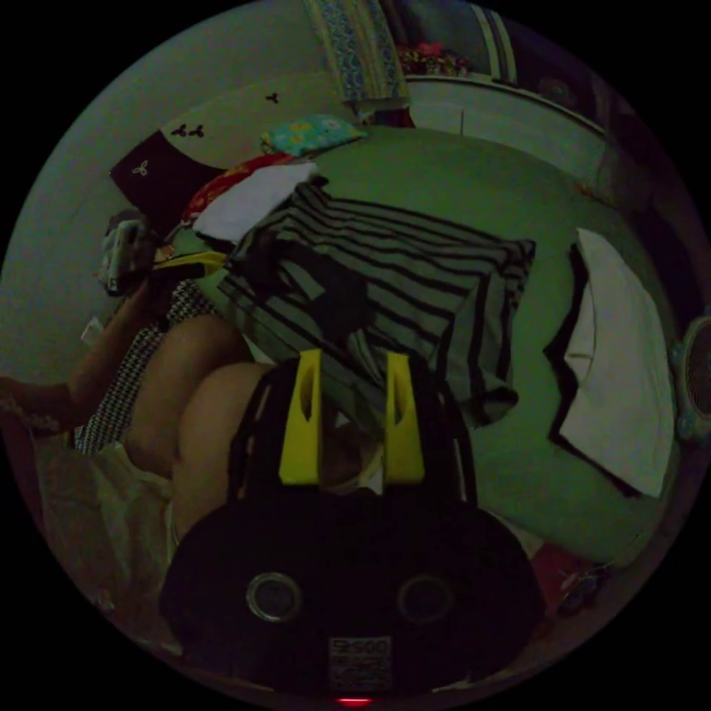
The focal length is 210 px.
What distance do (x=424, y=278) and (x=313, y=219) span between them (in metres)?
0.34

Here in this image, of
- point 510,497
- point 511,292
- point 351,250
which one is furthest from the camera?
point 351,250

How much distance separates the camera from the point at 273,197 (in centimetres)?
47.3

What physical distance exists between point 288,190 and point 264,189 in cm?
9.7

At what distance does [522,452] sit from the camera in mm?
195

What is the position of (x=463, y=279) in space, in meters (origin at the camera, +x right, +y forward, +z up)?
(0.146, 0.256, 0.112)

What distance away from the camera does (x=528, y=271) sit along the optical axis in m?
0.27

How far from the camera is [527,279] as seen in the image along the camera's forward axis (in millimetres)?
273

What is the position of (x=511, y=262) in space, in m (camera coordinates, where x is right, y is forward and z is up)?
(0.249, 0.263, 0.159)

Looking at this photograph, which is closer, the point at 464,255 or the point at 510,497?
the point at 510,497

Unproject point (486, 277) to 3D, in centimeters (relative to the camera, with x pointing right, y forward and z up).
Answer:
(17.9, 24.4, 11.5)

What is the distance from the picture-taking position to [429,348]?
244 millimetres

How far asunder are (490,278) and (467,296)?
4.8cm

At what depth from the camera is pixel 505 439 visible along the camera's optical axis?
207mm

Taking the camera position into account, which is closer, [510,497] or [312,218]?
[510,497]

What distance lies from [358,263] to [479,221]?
0.30m

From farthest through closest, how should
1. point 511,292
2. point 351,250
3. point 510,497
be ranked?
point 351,250
point 511,292
point 510,497

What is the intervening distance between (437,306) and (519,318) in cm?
13.9

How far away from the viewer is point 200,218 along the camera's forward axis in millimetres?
475

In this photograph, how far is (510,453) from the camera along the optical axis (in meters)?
0.20

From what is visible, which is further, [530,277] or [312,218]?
[312,218]

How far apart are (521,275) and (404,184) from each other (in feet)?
1.42

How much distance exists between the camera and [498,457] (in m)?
0.20
